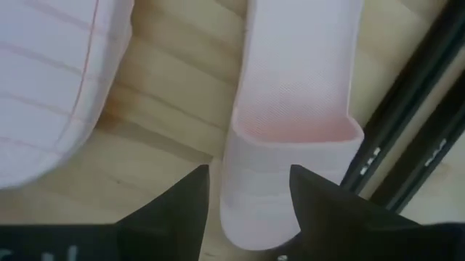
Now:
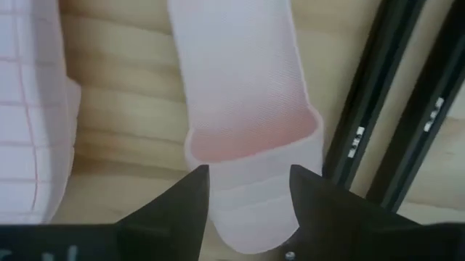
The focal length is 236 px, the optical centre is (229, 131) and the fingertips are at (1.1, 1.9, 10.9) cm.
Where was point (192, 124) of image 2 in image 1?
[239, 104]
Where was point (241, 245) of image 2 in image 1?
[242, 239]
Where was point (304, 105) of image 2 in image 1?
[342, 112]
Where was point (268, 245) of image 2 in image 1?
[268, 244]
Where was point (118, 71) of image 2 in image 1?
[171, 31]
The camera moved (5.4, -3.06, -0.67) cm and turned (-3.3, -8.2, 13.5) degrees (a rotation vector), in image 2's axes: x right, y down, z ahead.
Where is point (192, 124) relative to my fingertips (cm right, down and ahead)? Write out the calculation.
In image 1: (239, 104)
Lens distortion: small
Without the rotation = (239, 104) rotated by (3.3, 8.2, -13.5) degrees = (265, 84)
Parallax in x = 265 − 192 = 73 px
Pixels from centre = 265 − 229 = 36 px
Depth = (focal length × move right − pixels from centre × move ahead) ÷ parallax = (236 × 5.4 − 36 × (-0.67)) ÷ 73 = (1274.4 − (-24.12)) ÷ 73 = 1298.52 ÷ 73 = 17.8 cm
Right of the camera = (x − centre x) × depth ÷ focal length = (192 − 229) × 17.8 ÷ 236 = -2.8 cm
Down from the camera = (y − centre y) × depth ÷ focal length = (124 − 131) × 17.8 ÷ 236 = -0.5 cm
From the fingertips = (right, down, depth) − fingertips = (-2.8, -0.5, 17.8) − (1.1, 1.9, 10.9) = (-3.9, -2.4, 6.9) cm
Between the fingers? no
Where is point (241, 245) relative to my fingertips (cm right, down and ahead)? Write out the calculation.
In image 1: (242, 239)
Lens distortion: small
Without the rotation = (242, 239) rotated by (3.3, 8.2, -13.5) degrees = (299, 216)
Parallax in x = 299 − 241 = 58 px
Pixels from centre = 299 − 229 = 70 px
Depth = (focal length × move right − pixels from centre × move ahead) ÷ parallax = (236 × 5.4 − 70 × (-0.67)) ÷ 58 = (1274.4 − (-46.9)) ÷ 58 = 1321.3 ÷ 58 = 22.8 cm
Right of the camera = (x − centre x) × depth ÷ focal length = (241 − 229) × 22.8 ÷ 236 = 1.2 cm
Down from the camera = (y − centre y) × depth ÷ focal length = (245 − 131) × 22.8 ÷ 236 = 11.0 cm
From the fingertips = (right, down, depth) − fingertips = (1.2, 11.0, 22.8) − (1.1, 1.9, 10.9) = (0.1, 9.1, 11.9) cm
Between the fingers? no
